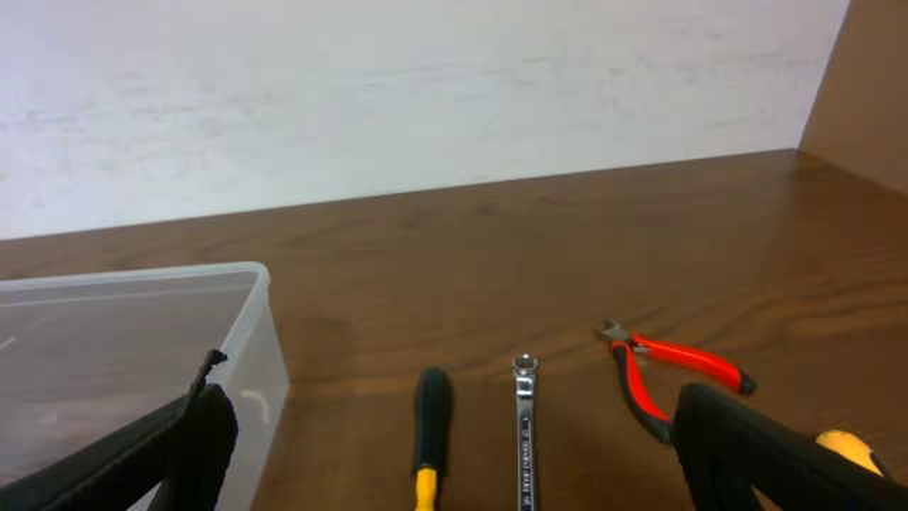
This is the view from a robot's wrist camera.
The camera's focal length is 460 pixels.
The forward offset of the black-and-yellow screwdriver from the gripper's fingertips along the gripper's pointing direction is 162 millimeters.
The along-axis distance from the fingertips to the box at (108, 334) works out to 178 millimeters.
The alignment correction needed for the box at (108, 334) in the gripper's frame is 226 millimeters left and 102 millimeters down.
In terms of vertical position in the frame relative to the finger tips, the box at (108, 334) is further up.
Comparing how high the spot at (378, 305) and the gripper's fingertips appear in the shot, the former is higher.
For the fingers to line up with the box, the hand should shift 226 millimeters left.
